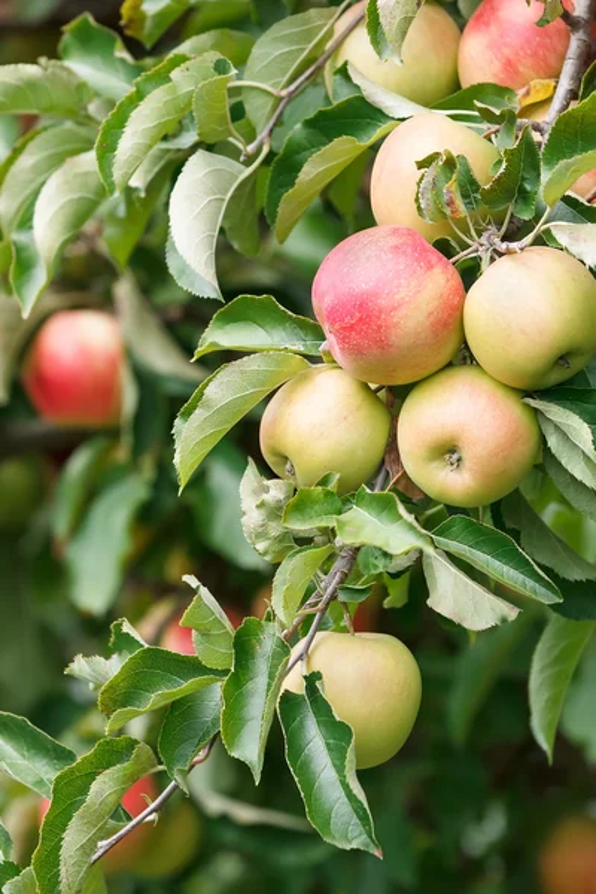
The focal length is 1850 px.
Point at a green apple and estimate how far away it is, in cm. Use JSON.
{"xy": [467, 437], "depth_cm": 84.7}
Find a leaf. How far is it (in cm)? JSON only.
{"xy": [325, 768], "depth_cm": 82.6}
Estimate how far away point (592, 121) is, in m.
0.847
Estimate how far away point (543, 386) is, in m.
0.864
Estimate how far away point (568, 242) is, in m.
0.842
